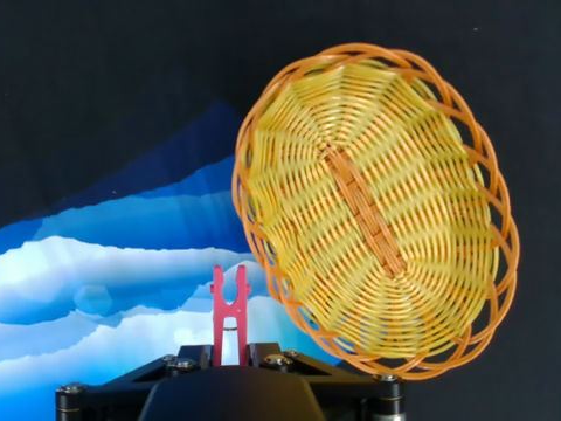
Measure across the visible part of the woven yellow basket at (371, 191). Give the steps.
Real size ≈ 14.6 cm
Edge pixels: (258, 259), (497, 168)
Size in the image = √((497 − 258)² + (259 − 168)²) = 256 px
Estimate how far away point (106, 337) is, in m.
0.384
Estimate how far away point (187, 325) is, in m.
0.382
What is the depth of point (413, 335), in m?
0.358
